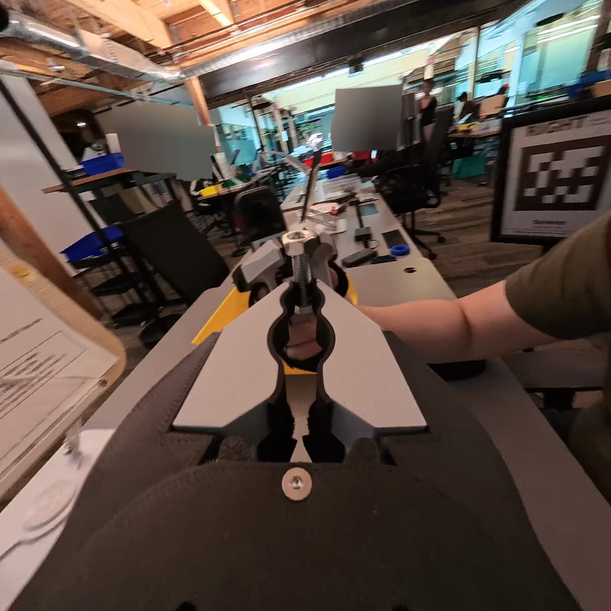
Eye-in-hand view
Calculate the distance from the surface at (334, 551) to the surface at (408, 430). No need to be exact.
Roughly 3 cm

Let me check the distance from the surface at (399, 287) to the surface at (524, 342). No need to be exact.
Roughly 35 cm

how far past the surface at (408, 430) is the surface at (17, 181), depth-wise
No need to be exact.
Roughly 369 cm

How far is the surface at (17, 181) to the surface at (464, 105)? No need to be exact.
Roughly 698 cm

